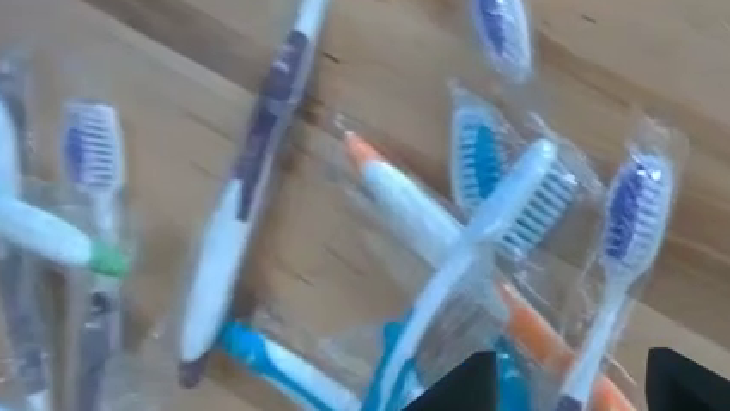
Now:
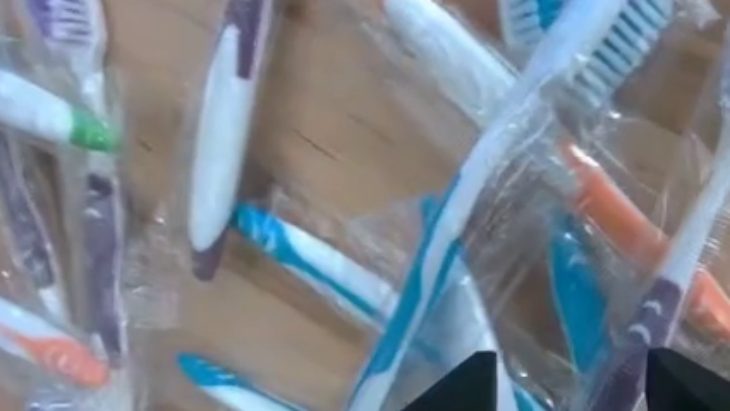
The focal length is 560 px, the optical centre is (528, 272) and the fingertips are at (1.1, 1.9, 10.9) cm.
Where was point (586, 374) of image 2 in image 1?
out of view
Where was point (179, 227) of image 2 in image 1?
[171, 342]
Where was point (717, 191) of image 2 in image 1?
[603, 327]
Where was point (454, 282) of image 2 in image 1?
[408, 393]
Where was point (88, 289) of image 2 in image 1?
[78, 395]
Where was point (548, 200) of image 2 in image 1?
[487, 327]
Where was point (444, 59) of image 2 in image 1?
[406, 215]
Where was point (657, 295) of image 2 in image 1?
[562, 410]
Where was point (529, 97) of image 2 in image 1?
[472, 248]
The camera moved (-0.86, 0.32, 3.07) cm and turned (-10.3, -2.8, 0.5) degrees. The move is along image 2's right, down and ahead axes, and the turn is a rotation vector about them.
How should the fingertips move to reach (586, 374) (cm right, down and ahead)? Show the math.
Match in image 1: out of view, so can't triangulate
Depth: about 12.9 cm
Right of the camera = (x - centre x) * depth / focal length = (586 - 528) * 12.9 / 560 = 1.3 cm
Down from the camera = (y - centre y) * depth / focal length = (374 - 272) * 12.9 / 560 = 2.3 cm
From the fingertips = (right, down, depth) - fingertips = (1.3, 2.3, 12.9) - (1.1, 1.9, 10.9) = (0.2, 0.4, 2.0) cm
Between the fingers? no
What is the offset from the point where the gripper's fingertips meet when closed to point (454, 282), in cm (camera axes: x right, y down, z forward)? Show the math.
Match in image 1: (408, 393)
Lens distortion: small
Without the rotation = (408, 393) rotated by (10.3, 2.8, -0.5) degrees = (439, 291)
Shift in x = 439 - 454 = -15 px
Pixels from centre = 439 - 528 = -89 px
Depth = (focal length * move right - pixels from centre * move ahead) / shift = (560 * (-0.86) - (-89) * 3.07) / (-15) = (-481.6 - (-273.23)) / (-15) = -208.37 / (-15) = 13.9 cm
Right of the camera = (x - centre x) * depth / focal length = (454 - 528) * 13.9 / 560 = -1.8 cm
Down from the camera = (y - centre y) * depth / focal length = (282 - 272) * 13.9 / 560 = 0.2 cm
From the fingertips = (right, down, depth) - fingertips = (-1.8, 0.2, 13.9) - (1.1, 1.9, 10.9) = (-2.9, -1.7, 3.0) cm
Between the fingers? no
